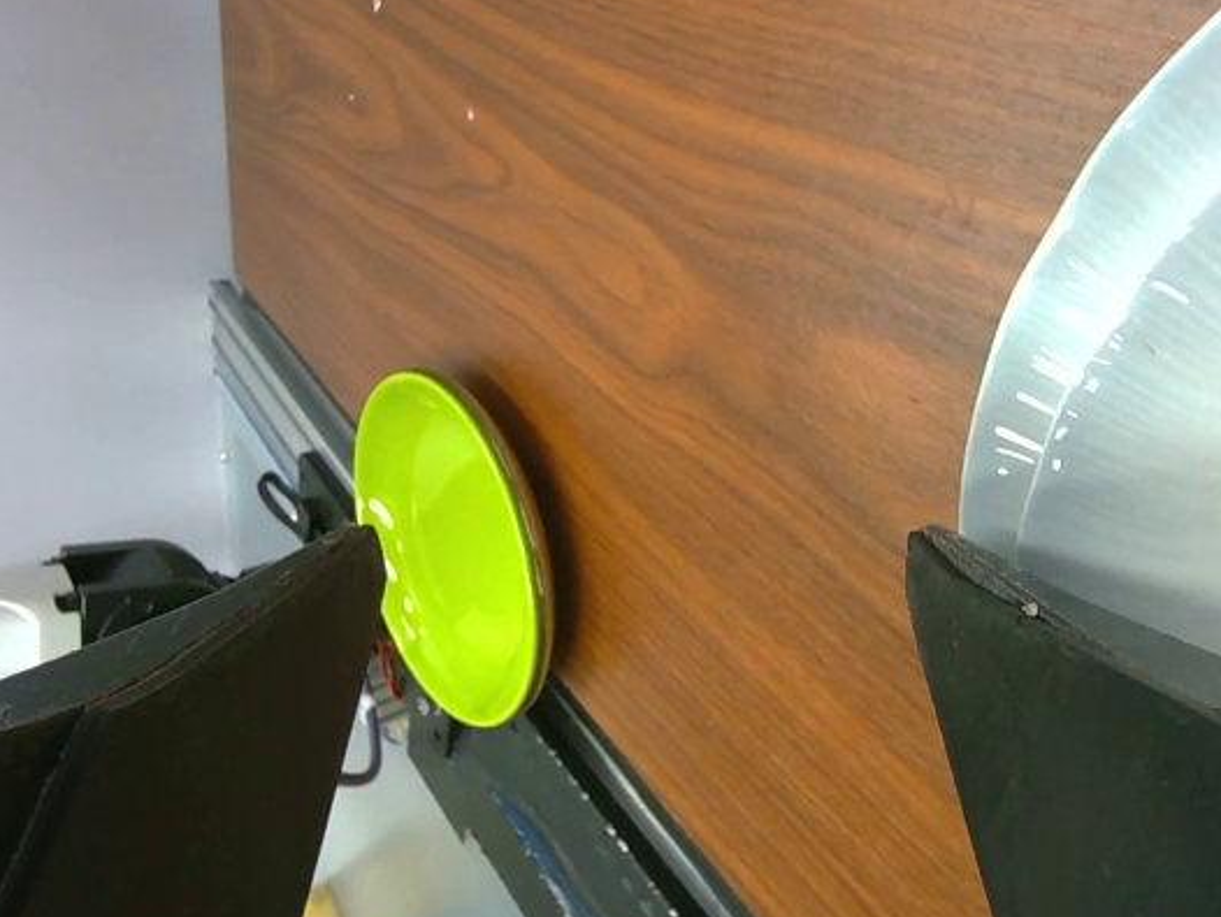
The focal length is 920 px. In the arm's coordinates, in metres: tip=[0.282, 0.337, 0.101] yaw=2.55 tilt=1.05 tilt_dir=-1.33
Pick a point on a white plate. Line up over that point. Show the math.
White plate: at (1168, 460)
Where the gripper would land: (957, 453)
Gap right in the picture ≈ 0.062 m
Gap up in the picture ≈ 0.020 m
Picture right, in the arm's axes = (cos(yaw), sin(yaw)) = (cos(2.55), sin(2.55)) = (-0.830, 0.558)
Picture up, in the arm's axes = (-sin(yaw), cos(yaw)) = (-0.558, -0.830)
Move = gap right × picture right + gap up × picture up = 0.062 × (-0.830, 0.558) + 0.020 × (-0.558, -0.830) = (-0.063, 0.018) m
Goal = tip + move = (0.282, 0.337) + (-0.063, 0.018) = (0.219, 0.355) m
Length of the move = √((-0.063)² + 0.018²) = 0.066 m
Lined up before moving (within 0.02 m)? 0.066 ≥ 0.02, so no
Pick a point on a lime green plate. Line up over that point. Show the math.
Lime green plate: at (439, 488)
Where the gripper would land: (957, 453)
Gap right in the picture ≈ -0.243 m
Gap up in the picture ≈ -0.069 m
Picture right, in the arm's axes = (cos(yaw), sin(yaw)) = (cos(2.55), sin(2.55)) = (-0.830, 0.558)
Picture up, in the arm's axes = (-sin(yaw), cos(yaw)) = (-0.558, -0.830)
Move = gap right × picture right + gap up × picture up = -0.243 × (-0.830, 0.558) + (-0.069) × (-0.558, -0.830) = (0.240, -0.078) m
Goal = tip + move = (0.282, 0.337) + (0.240, -0.078) = (0.522, 0.259) m
Length of the move = √(0.240² + (-0.078)²) = 0.252 m
Lined up before moving (within 0.02 m)? 0.252 ≥ 0.02, so no
